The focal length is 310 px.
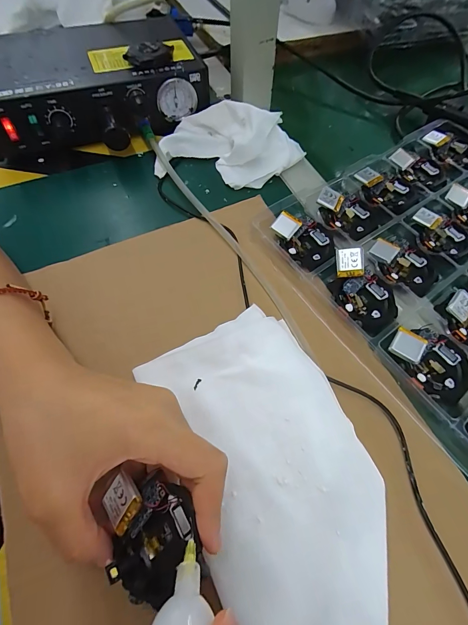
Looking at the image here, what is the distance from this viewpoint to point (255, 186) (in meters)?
0.327

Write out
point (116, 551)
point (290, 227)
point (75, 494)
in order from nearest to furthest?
point (75, 494) < point (116, 551) < point (290, 227)

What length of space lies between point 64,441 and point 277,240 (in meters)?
0.213

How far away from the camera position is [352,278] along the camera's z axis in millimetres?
259

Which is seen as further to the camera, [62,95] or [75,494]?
[62,95]

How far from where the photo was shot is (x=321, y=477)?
0.196 metres

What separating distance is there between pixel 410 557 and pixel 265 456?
9.6cm

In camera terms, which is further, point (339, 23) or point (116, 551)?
point (339, 23)

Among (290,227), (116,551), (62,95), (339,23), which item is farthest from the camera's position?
(339,23)

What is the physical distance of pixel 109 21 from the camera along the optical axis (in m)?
0.372

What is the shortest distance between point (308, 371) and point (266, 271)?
97 millimetres

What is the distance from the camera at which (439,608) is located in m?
0.172

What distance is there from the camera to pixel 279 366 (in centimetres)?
22.8

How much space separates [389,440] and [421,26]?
61.6 centimetres

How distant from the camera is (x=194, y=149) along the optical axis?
34.4cm

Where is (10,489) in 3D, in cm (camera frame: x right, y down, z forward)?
(-13.5, 10.7, 20.1)

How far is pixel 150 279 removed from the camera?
1.026ft

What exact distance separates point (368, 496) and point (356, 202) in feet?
0.827

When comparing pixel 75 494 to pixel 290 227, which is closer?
pixel 75 494

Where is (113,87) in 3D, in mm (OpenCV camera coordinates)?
(-120, -225, 309)

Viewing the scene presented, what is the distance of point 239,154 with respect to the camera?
327mm

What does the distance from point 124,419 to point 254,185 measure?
0.263 meters

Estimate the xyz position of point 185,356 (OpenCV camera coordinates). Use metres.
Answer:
(-0.035, 0.031, 0.231)
